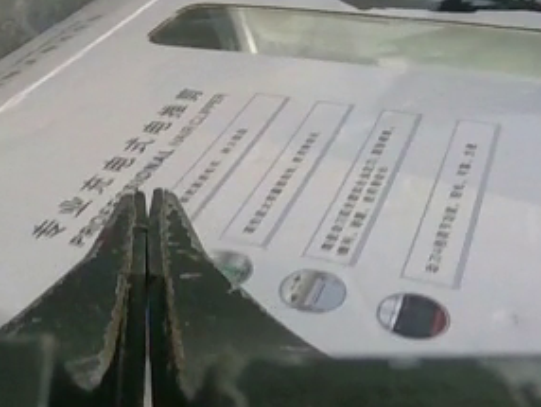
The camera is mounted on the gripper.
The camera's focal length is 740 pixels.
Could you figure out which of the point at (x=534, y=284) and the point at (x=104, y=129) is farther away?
The point at (x=104, y=129).
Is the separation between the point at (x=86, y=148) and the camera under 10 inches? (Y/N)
Y.
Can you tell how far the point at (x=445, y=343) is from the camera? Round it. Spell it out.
Six inches.
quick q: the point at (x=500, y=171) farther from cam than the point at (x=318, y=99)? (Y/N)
N.
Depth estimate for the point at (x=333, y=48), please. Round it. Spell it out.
Ten inches.
